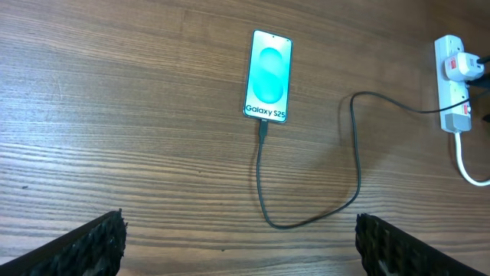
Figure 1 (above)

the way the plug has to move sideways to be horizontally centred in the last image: left.
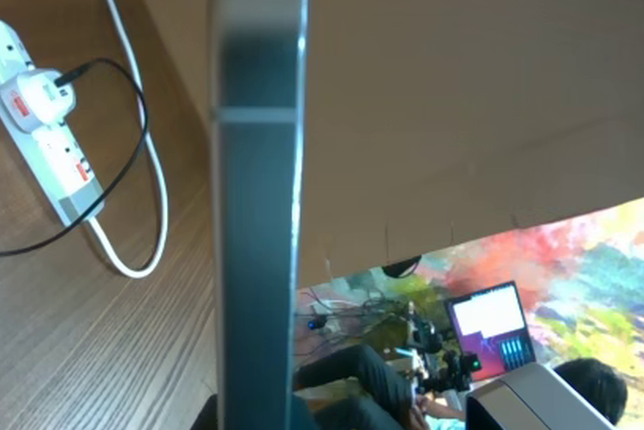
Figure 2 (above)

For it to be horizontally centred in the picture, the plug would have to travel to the right.
